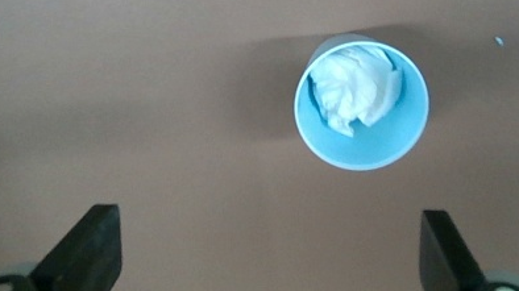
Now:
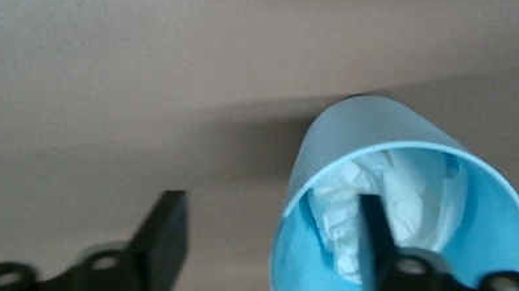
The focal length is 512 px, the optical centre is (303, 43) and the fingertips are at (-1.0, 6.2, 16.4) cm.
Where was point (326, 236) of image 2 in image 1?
[323, 108]
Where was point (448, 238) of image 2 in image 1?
[391, 109]
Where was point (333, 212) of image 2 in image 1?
[327, 94]
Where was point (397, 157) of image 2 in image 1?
[363, 62]
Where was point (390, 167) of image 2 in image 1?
[359, 67]
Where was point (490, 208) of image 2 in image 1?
[412, 91]
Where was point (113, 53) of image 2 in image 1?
[196, 7]
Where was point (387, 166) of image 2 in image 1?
[357, 67]
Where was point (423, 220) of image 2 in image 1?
[377, 96]
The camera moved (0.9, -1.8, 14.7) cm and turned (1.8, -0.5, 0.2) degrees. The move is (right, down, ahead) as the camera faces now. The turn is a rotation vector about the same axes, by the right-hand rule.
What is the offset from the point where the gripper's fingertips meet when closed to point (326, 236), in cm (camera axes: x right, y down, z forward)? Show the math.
Match in image 1: (323, 108)
Lens distortion: small
Without the rotation = (323, 108) rotated by (-1.8, 0.5, -0.2) degrees = (328, 124)
Parallax in y = 124 − 236 = -112 px
Pixels from centre = 124 − 43 = 81 px
Depth = (focal length × move down − pixels from centre × move ahead) / parallax = (512 × (-1.8) − 81 × 14.7) / (-112) = (-921.6 − 1190.7) / (-112) = -2112.3 / (-112) = 18.9 cm
Right of the camera = (x − centre x) × depth / focal length = (326 − 303) × 18.9 / 512 = 0.8 cm
Down from the camera = (y − centre y) × depth / focal length = (236 − 43) × 18.9 / 512 = 7.1 cm
From the fingertips = (right, down, depth) − fingertips = (0.8, 7.1, 18.9) − (-1.0, 6.2, 16.4) = (1.8, 0.9, 2.5) cm
Between the fingers? no
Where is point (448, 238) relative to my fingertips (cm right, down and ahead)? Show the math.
Match in image 1: (391, 109)
Lens distortion: small
Without the rotation = (391, 109) rotated by (-1.8, 0.5, -0.2) degrees = (396, 125)
Parallax in y = 125 − 238 = -113 px
Pixels from centre = 125 − 43 = 82 px
Depth = (focal length × move down − pixels from centre × move ahead) / parallax = (512 × (-1.8) − 82 × 14.7) / (-113) = (-921.6 − 1205.4) / (-113) = -2127 / (-113) = 18.8 cm
Right of the camera = (x − centre x) × depth / focal length = (448 − 303) × 18.8 / 512 = 5.3 cm
Down from the camera = (y − centre y) × depth / focal length = (238 − 43) × 18.8 / 512 = 7.2 cm
From the fingertips = (right, down, depth) − fingertips = (5.3, 7.2, 18.8) − (-1.0, 6.2, 16.4) = (6.3, 1.0, 2.4) cm
Between the fingers? no
